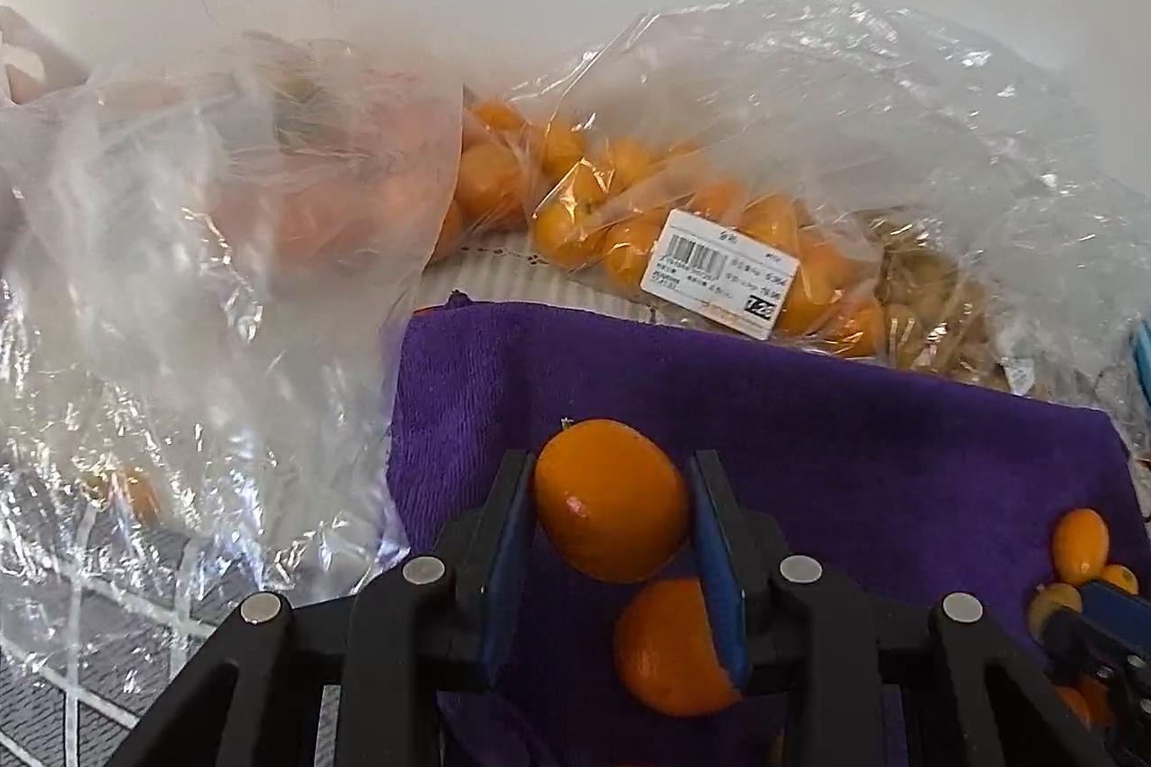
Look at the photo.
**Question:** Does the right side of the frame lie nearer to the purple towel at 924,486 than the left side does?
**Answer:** yes

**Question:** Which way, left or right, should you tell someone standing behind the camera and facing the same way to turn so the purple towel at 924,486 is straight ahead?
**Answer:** right

